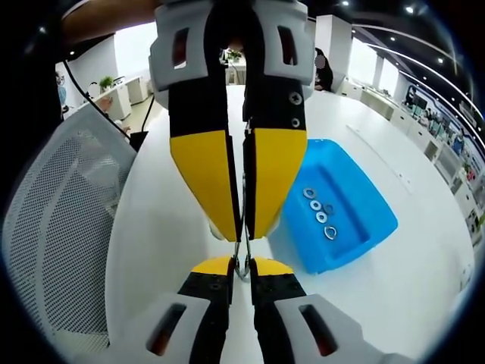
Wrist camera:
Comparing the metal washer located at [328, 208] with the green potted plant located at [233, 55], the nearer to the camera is the metal washer.
